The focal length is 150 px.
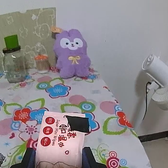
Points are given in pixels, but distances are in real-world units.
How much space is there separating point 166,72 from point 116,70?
274 mm

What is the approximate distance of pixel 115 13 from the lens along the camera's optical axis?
64.7cm

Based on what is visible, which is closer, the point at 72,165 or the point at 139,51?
the point at 72,165

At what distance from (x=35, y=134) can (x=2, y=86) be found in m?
0.308

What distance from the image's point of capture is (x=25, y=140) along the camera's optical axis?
29.7 centimetres

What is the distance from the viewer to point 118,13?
64.9 cm

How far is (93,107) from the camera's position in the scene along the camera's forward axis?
16.51 inches

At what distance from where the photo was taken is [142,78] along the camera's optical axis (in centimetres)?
84.9

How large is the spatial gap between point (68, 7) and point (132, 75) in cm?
50.2

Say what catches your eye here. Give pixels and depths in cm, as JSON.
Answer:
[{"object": "pink wipes pack", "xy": [59, 156], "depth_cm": 10.4}]

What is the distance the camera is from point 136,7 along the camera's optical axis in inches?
25.47

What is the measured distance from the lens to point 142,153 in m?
0.283

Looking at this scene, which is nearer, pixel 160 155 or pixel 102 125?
pixel 102 125

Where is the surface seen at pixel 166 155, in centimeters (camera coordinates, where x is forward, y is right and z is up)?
(106.4, 77.3, -57.7)

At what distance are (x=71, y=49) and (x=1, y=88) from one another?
30.9 cm

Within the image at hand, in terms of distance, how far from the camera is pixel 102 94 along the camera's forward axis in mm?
487

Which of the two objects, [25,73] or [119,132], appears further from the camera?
[25,73]

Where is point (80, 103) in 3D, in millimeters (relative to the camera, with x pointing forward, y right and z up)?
(435, -11, -57)
